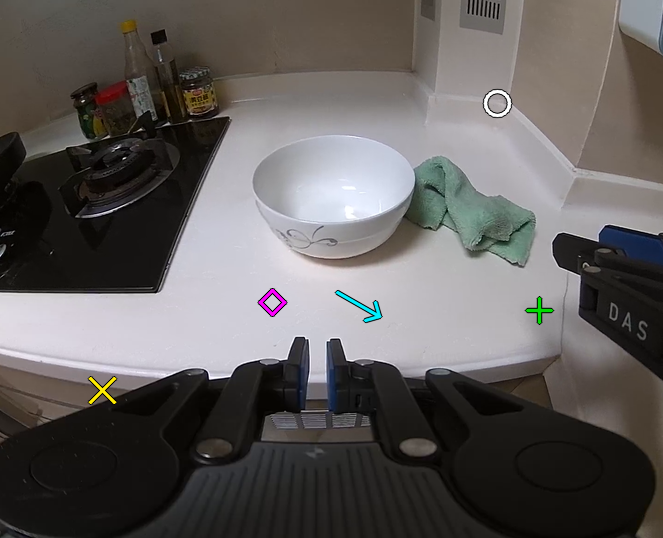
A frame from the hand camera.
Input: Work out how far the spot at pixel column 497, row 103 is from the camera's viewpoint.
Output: About 51.7 cm.
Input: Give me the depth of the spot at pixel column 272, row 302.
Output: About 31.0 cm.
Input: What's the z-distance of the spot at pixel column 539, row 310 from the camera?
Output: About 29.5 cm.
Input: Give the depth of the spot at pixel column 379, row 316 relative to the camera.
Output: About 29.8 cm.
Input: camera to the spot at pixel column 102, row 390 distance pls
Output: About 27.6 cm.
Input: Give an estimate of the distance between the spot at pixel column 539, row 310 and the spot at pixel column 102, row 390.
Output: About 43.8 cm.
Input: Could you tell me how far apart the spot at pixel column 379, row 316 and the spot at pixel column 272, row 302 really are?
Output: About 9.6 cm.
